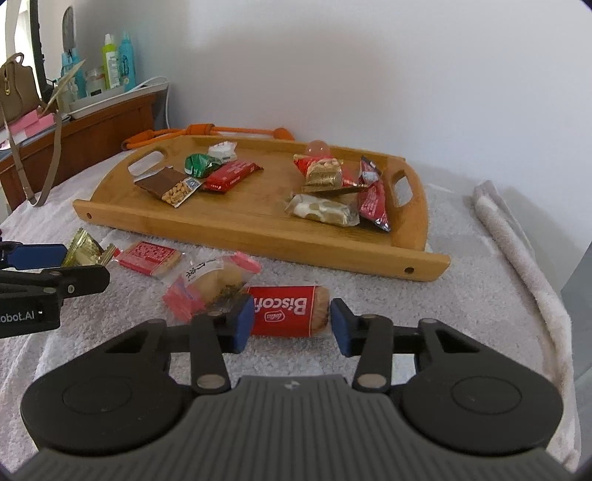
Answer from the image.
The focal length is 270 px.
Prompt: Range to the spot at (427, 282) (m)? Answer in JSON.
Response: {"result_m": 0.206}

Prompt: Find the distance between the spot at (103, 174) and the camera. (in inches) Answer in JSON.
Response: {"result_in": 15.3}

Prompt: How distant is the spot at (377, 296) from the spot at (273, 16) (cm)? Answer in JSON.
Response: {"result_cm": 52.4}

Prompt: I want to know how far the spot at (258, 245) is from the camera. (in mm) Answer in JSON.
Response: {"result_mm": 213}

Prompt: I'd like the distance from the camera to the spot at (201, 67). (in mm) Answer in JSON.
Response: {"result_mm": 558}

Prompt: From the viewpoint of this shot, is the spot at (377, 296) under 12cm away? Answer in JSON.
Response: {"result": false}

